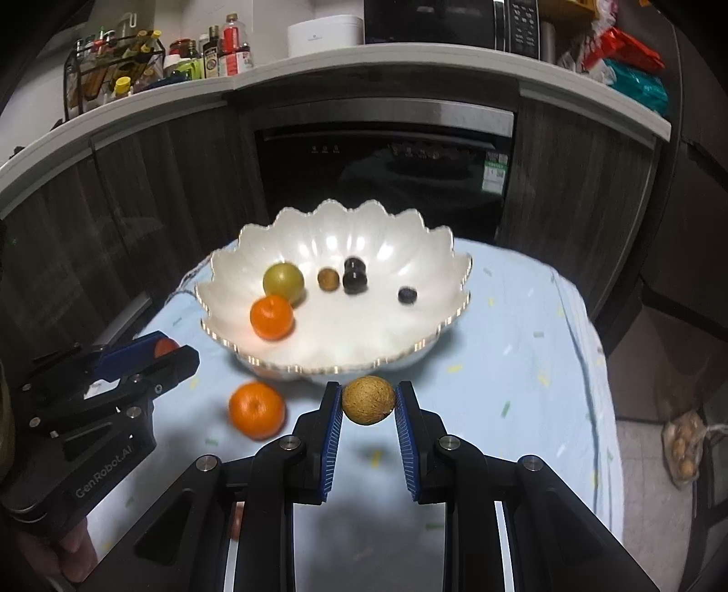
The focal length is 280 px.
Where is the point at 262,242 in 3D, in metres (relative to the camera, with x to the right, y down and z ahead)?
(-0.139, -0.095, 0.339)

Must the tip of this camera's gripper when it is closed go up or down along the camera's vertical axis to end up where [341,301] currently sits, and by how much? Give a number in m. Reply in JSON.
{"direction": "up", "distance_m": 0.051}

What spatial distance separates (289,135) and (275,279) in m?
0.454

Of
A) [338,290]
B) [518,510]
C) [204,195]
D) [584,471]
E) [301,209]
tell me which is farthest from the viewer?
[301,209]

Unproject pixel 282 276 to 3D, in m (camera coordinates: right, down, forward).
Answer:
(-0.090, -0.040, 0.282)

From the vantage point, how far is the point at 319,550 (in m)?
0.137

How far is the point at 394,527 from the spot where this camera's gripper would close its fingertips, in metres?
0.112

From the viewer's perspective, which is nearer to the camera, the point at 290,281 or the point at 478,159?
the point at 290,281

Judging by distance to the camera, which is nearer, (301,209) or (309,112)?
(309,112)

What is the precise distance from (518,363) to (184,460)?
324 mm

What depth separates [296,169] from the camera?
1.917 feet

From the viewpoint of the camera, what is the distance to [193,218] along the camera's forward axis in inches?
20.14

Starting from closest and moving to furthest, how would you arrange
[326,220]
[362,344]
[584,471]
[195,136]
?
[584,471], [362,344], [326,220], [195,136]

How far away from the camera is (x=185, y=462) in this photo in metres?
0.177

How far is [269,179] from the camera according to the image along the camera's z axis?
24.56 inches

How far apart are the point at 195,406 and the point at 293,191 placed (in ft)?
1.872

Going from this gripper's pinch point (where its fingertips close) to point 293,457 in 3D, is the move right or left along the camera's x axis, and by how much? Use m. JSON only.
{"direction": "left", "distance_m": 0.022}

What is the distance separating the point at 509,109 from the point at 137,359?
0.598m

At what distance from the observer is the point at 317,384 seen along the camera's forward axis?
241 mm

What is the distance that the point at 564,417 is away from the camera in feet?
0.635

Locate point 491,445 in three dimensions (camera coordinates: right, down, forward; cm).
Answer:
(9.7, 10.3, 18.9)

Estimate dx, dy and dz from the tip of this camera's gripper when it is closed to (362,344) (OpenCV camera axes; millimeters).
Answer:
(-7, -8, 138)

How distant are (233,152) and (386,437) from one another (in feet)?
2.311

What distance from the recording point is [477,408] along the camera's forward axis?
8.47 inches

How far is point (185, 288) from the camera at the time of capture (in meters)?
0.342

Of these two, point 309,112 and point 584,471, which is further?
point 309,112

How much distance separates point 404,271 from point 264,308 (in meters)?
0.175
